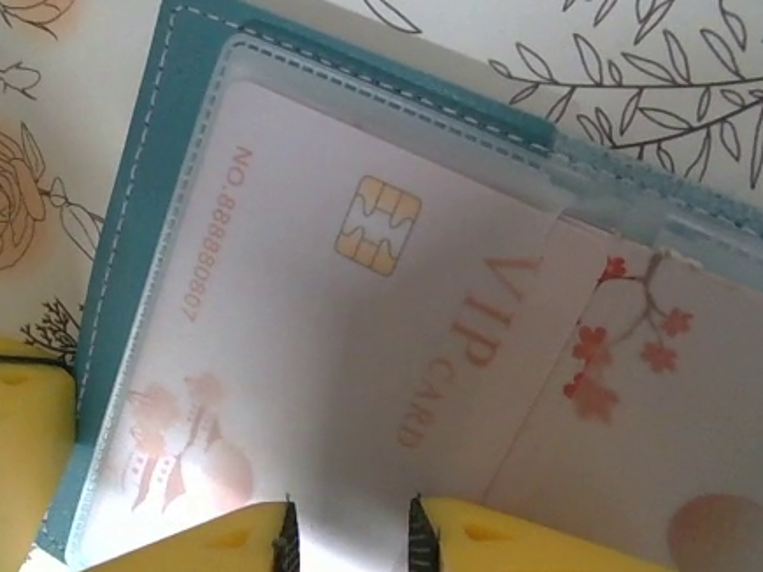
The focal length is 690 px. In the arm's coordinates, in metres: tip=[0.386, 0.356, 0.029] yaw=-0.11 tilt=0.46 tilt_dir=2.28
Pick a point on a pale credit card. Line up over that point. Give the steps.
Pale credit card: at (360, 323)
Spot straight below the gripper: (370, 510)
Offset right in the picture ~ -0.001 m
Offset up in the picture ~ 0.027 m
Picture right, in the arm's axes = (cos(yaw), sin(yaw)) = (cos(-0.11), sin(-0.11)) = (0.994, -0.110)
Picture up, in the arm's axes = (-sin(yaw), cos(yaw)) = (0.110, 0.994)
Move = offset right * picture right + offset up * picture up = -0.001 * (0.994, -0.110) + 0.027 * (0.110, 0.994) = (0.002, 0.027) m
New position = tip + move = (0.386, 0.356) + (0.002, 0.027) = (0.388, 0.383) m
Length of the move = sqrt(0.002**2 + 0.027**2) = 0.027 m
Already lined up (within 0.02 m)? 0.027 >= 0.02, so no
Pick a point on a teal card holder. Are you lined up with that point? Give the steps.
Teal card holder: at (125, 262)
Spot straight below the gripper: (370, 510)
Offset right in the picture ~ -0.042 m
Offset up in the picture ~ 0.035 m
Picture right, in the arm's axes = (cos(yaw), sin(yaw)) = (cos(-0.11), sin(-0.11)) = (0.994, -0.110)
Picture up, in the arm's axes = (-sin(yaw), cos(yaw)) = (0.110, 0.994)
Move = offset right * picture right + offset up * picture up = -0.042 * (0.994, -0.110) + 0.035 * (0.110, 0.994) = (-0.038, 0.039) m
New position = tip + move = (0.386, 0.356) + (-0.038, 0.039) = (0.348, 0.395) m
Length of the move = sqrt((-0.038)**2 + 0.039**2) = 0.054 m
Lined up (within 0.02 m)? 0.054 >= 0.02, so no
